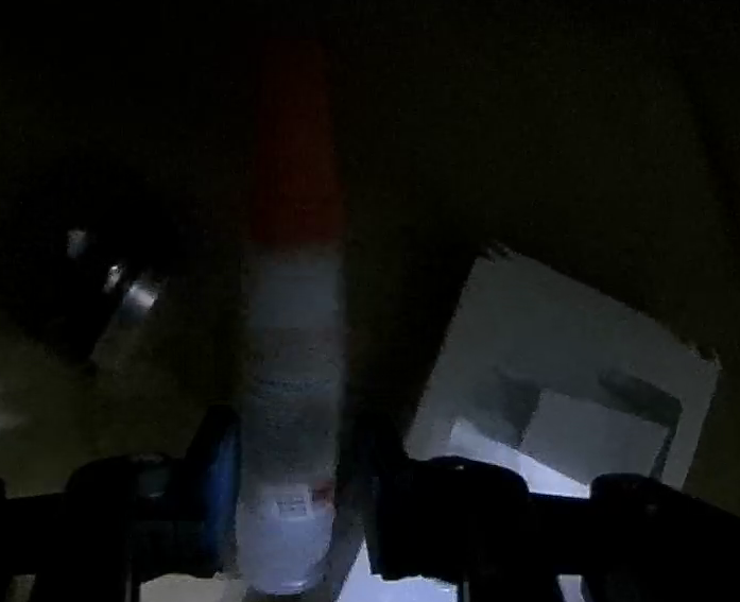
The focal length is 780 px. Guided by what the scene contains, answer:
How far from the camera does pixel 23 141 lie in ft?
0.631

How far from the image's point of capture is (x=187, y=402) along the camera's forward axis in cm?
19.7

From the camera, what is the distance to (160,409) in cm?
19.6

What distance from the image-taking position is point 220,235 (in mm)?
202

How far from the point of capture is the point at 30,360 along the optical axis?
0.625 feet

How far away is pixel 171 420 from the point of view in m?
0.196

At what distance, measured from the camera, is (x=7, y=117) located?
192 mm
